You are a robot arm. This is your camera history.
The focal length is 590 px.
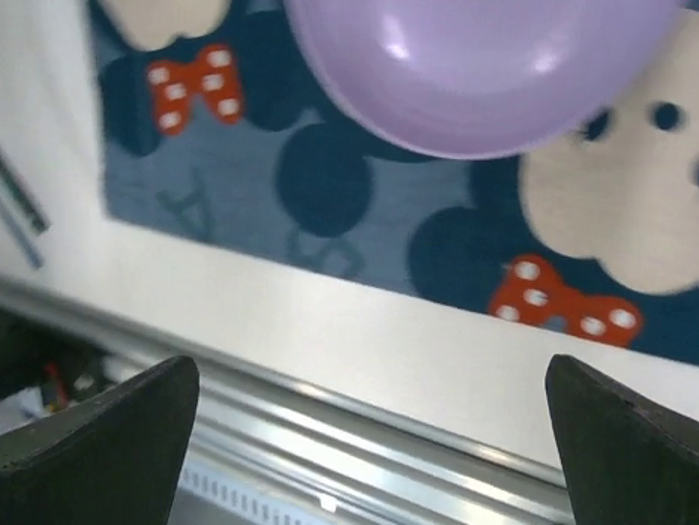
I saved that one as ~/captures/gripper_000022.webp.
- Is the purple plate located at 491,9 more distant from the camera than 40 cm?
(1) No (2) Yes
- (1) No
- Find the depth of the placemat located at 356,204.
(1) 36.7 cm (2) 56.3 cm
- (1) 36.7 cm
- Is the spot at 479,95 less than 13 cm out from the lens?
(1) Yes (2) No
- (2) No
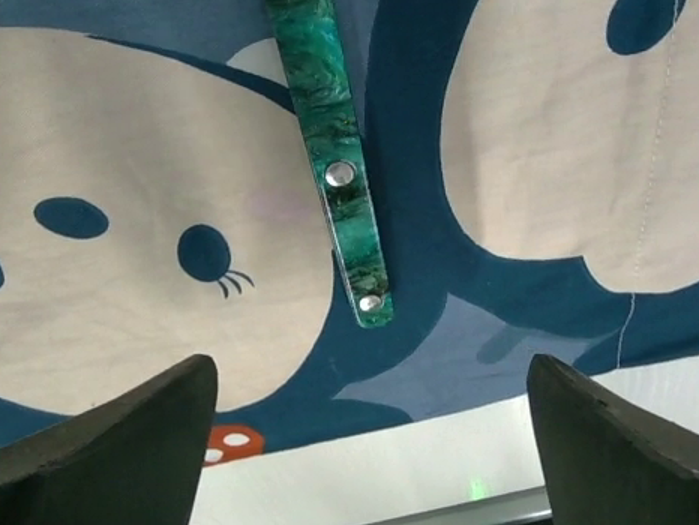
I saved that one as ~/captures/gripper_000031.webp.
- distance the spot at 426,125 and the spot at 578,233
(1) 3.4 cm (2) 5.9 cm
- (2) 5.9 cm
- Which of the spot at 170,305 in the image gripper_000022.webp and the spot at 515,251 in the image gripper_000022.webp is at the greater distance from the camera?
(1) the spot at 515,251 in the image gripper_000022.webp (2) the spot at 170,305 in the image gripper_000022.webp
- (2) the spot at 170,305 in the image gripper_000022.webp
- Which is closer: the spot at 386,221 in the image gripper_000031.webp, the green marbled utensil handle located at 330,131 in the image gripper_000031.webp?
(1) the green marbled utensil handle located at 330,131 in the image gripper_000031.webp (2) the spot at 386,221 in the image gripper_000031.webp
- (1) the green marbled utensil handle located at 330,131 in the image gripper_000031.webp
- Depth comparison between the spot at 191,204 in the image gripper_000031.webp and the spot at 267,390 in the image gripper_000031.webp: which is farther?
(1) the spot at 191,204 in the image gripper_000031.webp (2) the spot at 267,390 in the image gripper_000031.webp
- (2) the spot at 267,390 in the image gripper_000031.webp
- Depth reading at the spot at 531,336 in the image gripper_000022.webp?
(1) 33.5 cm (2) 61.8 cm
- (1) 33.5 cm
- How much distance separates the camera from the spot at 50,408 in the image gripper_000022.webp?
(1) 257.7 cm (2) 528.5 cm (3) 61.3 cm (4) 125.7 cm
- (3) 61.3 cm
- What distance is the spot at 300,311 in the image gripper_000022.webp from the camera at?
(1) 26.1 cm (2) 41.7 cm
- (2) 41.7 cm
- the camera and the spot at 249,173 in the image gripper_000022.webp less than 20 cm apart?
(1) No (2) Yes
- (1) No
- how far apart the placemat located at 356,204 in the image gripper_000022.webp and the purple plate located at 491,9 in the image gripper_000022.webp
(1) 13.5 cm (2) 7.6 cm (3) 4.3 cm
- (1) 13.5 cm
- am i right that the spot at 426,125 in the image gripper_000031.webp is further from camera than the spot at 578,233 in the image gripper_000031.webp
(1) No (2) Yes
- (1) No
